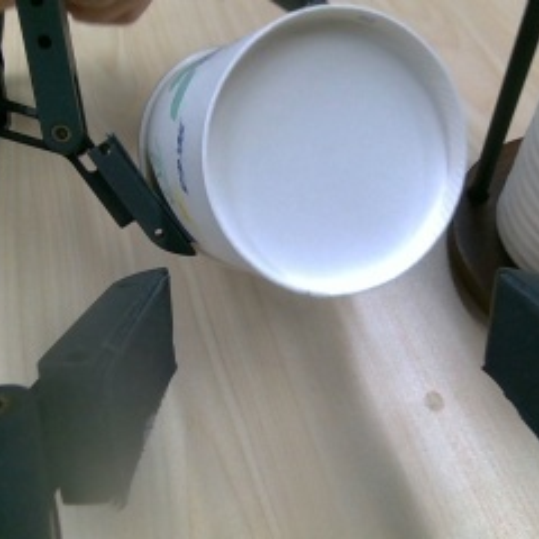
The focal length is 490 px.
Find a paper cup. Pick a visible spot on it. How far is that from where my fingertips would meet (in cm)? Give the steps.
Where the fingertips would meet: at (325, 297), depth ≈ 11.2 cm
Paper cup: at (302, 151), depth ≈ 9.1 cm
Forward = object depth − fingertip depth = 9.1 − 11.2 = -2.1 cm
Right of the fingertips ≈ -0.6 cm
Down from the fingertips ≈ -2.8 cm
Total distance = √(forward² + right² + down²) = √((-2.1)² + (-0.6)² + (-2.8)²) = 3.6 cm
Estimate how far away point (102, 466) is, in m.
0.068
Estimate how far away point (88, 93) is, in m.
0.270
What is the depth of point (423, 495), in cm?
14.8
